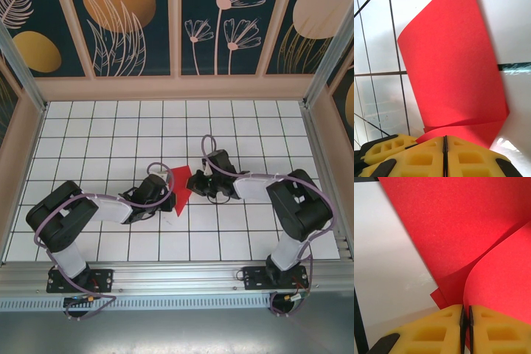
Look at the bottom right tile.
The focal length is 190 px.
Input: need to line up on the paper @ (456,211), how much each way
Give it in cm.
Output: Left: 0.6cm, then up: 4.3cm
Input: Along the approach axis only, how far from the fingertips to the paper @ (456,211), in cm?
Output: 3.3cm
